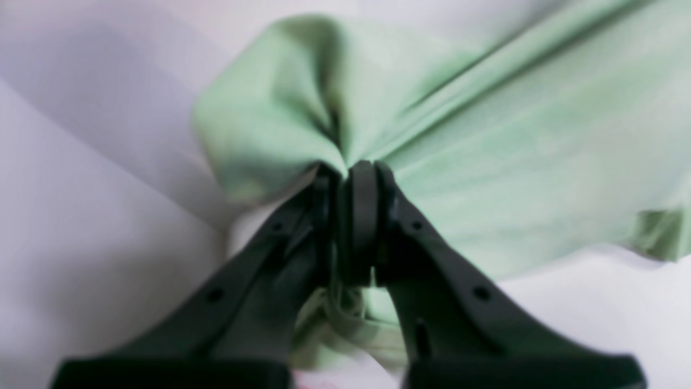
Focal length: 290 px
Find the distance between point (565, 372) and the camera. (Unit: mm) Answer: It's 39mm away.
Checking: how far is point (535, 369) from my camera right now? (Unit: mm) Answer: Roughly 39mm.
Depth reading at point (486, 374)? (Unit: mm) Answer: About 40mm from the camera.
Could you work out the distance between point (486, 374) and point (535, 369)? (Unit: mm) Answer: Approximately 7mm.
